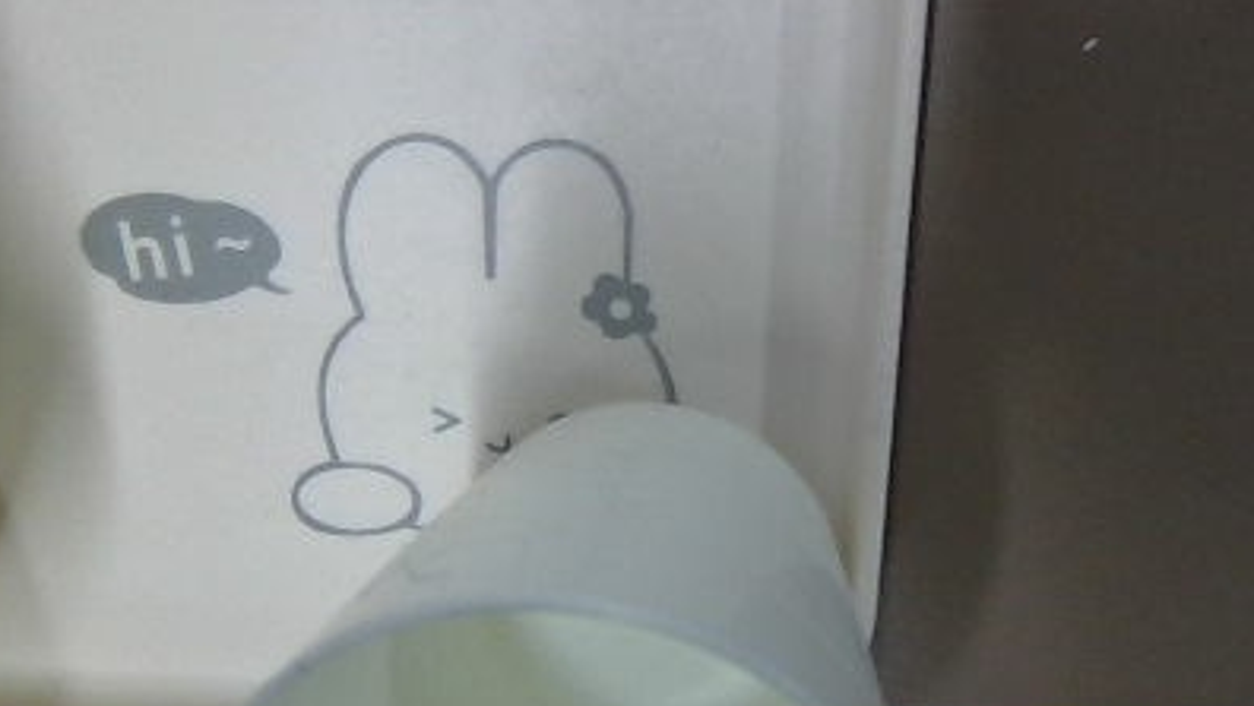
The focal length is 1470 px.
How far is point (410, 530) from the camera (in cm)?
22.5
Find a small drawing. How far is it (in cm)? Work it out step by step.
Location: (498, 302)
Edge pixels: (337, 332), (657, 346)
Size in pixels = sqrt((657 - 337)**2 + (346 - 332)**2) = 320 px
Physical size ~ 4.7 cm
Distance from the camera = focal length * physical size / size in pixels = 1470 * 4.7 / 320 = 21.6 cm
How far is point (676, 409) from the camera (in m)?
0.215
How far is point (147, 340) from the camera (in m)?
0.215
